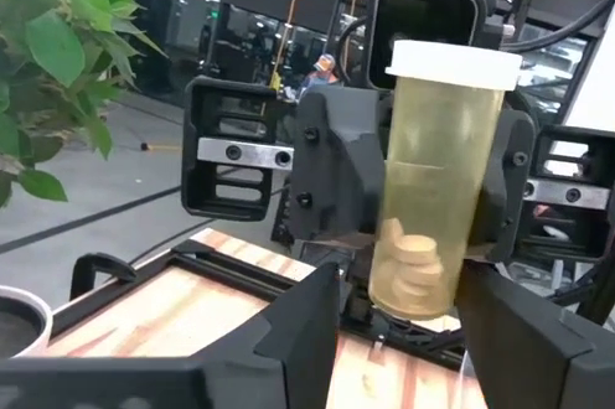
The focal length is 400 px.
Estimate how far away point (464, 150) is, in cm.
8.5
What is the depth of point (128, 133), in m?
4.302
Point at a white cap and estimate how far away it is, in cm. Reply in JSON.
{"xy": [430, 61], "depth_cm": 7.8}
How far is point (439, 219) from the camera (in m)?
0.091
